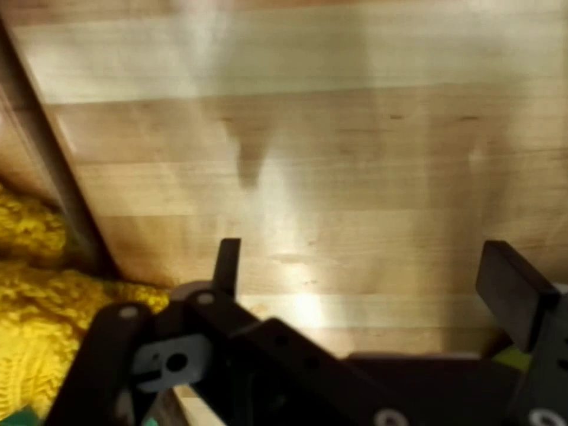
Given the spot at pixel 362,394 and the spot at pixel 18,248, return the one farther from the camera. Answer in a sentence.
The spot at pixel 18,248, it's more distant.

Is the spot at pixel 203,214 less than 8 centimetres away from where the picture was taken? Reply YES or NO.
NO

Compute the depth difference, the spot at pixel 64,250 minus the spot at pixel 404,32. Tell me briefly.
4.9 centimetres.

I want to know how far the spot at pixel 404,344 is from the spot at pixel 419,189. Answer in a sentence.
The distance is about 10.8 centimetres.

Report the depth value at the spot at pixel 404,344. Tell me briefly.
23.8 centimetres, roughly.

